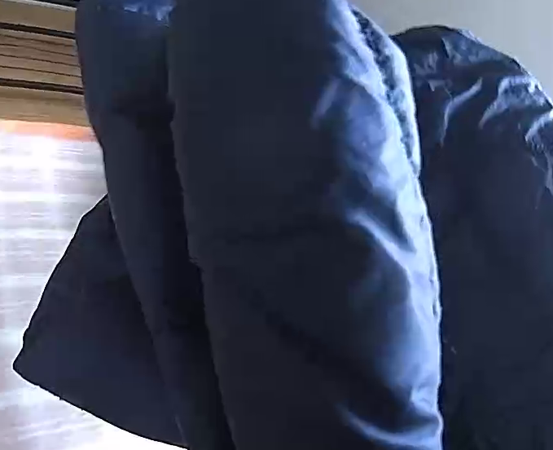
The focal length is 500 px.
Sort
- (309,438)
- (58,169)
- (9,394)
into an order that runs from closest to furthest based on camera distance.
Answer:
(309,438), (9,394), (58,169)

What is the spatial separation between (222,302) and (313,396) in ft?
0.061

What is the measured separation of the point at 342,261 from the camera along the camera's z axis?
6.7 cm

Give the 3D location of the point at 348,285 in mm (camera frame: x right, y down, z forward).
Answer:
(10, 8, 66)

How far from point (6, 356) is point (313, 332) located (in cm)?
27.7

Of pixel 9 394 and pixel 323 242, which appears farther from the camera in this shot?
pixel 9 394

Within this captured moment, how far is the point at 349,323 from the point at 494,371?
128 millimetres

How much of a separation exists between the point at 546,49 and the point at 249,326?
3.942ft

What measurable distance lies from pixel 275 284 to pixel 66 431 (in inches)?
10.21

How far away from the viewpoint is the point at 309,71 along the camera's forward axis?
7.2 cm

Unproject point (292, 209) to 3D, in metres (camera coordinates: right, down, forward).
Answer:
(0.002, -0.002, 0.069)

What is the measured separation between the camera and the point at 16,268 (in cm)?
31.5

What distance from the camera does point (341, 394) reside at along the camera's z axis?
0.064 metres

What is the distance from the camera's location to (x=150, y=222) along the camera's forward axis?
0.080 m

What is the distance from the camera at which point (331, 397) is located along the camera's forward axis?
0.064 m

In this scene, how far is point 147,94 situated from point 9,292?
0.906ft

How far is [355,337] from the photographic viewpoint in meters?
0.065

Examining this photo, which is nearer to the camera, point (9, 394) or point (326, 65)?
point (326, 65)

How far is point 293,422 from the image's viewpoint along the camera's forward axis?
65mm

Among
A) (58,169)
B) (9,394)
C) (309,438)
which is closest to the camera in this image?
(309,438)

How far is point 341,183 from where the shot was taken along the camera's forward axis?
0.069 metres

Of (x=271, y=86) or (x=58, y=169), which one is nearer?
(x=271, y=86)

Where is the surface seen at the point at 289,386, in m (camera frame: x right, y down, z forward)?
(0.002, 0.022, 0.066)
